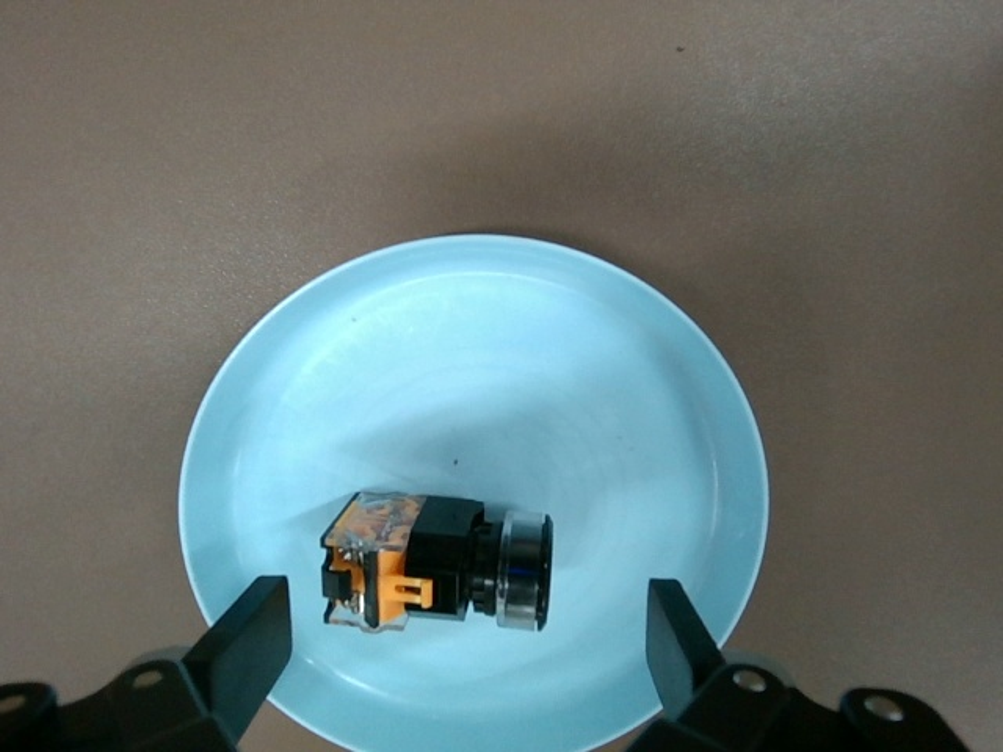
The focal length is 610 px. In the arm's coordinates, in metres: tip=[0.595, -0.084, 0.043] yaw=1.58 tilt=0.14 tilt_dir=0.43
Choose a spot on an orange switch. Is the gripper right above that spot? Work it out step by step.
Orange switch: at (436, 558)
Spot straight below the gripper: (468, 593)
Offset right in the picture ≈ -0.009 m
Offset up in the picture ≈ 0.010 m
Picture right, in the arm's axes = (cos(yaw), sin(yaw)) = (cos(1.58), sin(1.58)) = (-0.009, 1.000)
Picture up, in the arm's axes = (-sin(yaw), cos(yaw)) = (-1.000, -0.009)
Move = offset right · picture right + offset up · picture up = -0.009 · (-0.009, 1.000) + 0.010 · (-1.000, -0.009) = (-0.010, -0.009) m
Goal = tip + move = (0.595, -0.084) + (-0.010, -0.009) = (0.585, -0.093) m
Length of the move = √((-0.010)² + (-0.009)²) = 0.013 m
Lined up (within 0.02 m)? 0.013 < 0.02, so yes
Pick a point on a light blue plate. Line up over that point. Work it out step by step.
Light blue plate: at (470, 361)
Spot straight below the gripper: (468, 593)
Offset right in the picture ≈ 0.003 m
Offset up in the picture ≈ 0.061 m
Picture right, in the arm's axes = (cos(yaw), sin(yaw)) = (cos(1.58), sin(1.58)) = (-0.009, 1.000)
Picture up, in the arm's axes = (-sin(yaw), cos(yaw)) = (-1.000, -0.009)
Move = offset right · picture right + offset up · picture up = 0.003 · (-0.009, 1.000) + 0.061 · (-1.000, -0.009) = (-0.061, 0.002) m
Goal = tip + move = (0.595, -0.084) + (-0.061, 0.002) = (0.534, -0.082) m
Length of the move = √((-0.061)² + 0.002²) = 0.061 m
Lined up before the move (within 0.02 m)? 0.061 ≥ 0.02, so no
